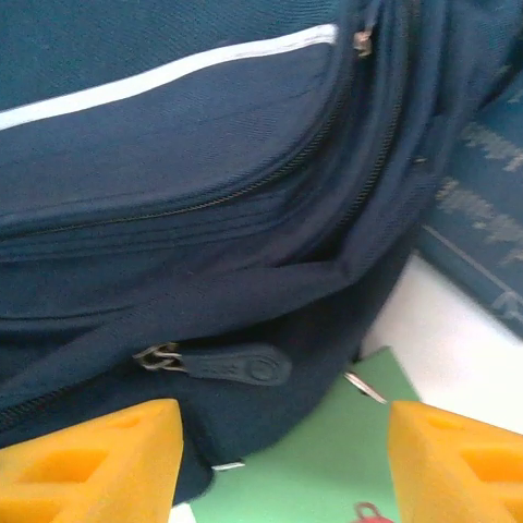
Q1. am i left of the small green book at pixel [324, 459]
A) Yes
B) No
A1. A) Yes

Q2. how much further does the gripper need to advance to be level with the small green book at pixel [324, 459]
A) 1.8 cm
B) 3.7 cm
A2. B) 3.7 cm

